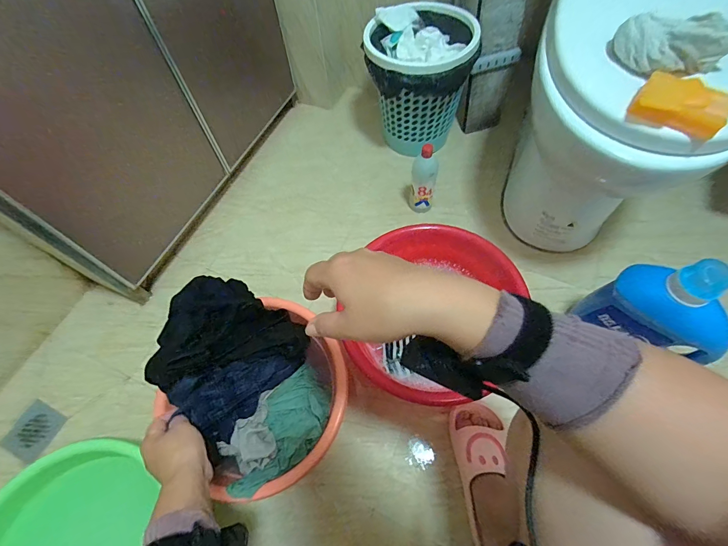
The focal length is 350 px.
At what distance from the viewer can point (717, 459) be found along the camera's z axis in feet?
0.680

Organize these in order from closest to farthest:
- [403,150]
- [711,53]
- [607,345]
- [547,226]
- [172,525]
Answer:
[607,345] → [172,525] → [711,53] → [547,226] → [403,150]

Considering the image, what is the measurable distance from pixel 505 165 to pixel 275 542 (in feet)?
3.257

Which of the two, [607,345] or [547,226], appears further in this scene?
[547,226]

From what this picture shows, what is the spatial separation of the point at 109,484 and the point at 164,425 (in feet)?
0.948

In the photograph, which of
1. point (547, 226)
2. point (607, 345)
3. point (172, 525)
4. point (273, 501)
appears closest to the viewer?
point (607, 345)

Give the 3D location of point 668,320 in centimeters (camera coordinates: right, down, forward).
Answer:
(48.5, 7.5, 55.5)

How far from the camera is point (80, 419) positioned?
702 millimetres

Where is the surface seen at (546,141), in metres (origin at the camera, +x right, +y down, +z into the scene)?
(0.314, -0.226, 0.599)

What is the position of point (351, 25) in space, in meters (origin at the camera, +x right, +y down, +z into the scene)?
(-0.036, -0.681, 0.959)

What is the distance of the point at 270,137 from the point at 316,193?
280 millimetres

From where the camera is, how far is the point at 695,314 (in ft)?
1.742

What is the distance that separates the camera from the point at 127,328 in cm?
82.0

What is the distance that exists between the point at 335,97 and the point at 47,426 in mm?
1089

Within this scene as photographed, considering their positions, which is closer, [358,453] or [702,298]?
[702,298]

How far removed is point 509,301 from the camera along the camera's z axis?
0.240 m

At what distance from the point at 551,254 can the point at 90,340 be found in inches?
43.44

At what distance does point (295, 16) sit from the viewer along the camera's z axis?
897mm

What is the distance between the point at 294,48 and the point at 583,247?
3.042 feet

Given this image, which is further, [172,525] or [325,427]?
[325,427]

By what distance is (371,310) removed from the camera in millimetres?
250

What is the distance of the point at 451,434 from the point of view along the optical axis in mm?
661

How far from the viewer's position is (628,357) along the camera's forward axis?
220 millimetres
